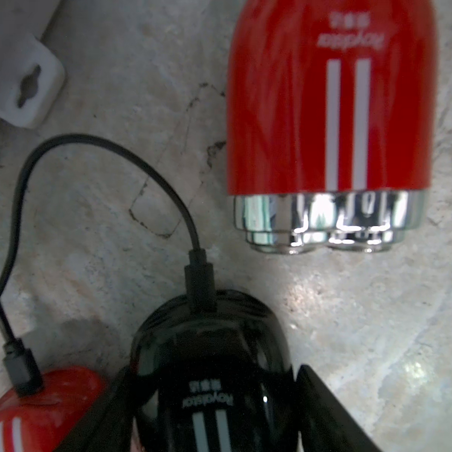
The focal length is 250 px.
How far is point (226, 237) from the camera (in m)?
0.100
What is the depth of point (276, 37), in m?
0.062
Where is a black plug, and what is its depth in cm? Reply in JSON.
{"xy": [20, 364], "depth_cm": 9.0}
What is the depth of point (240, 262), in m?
0.102
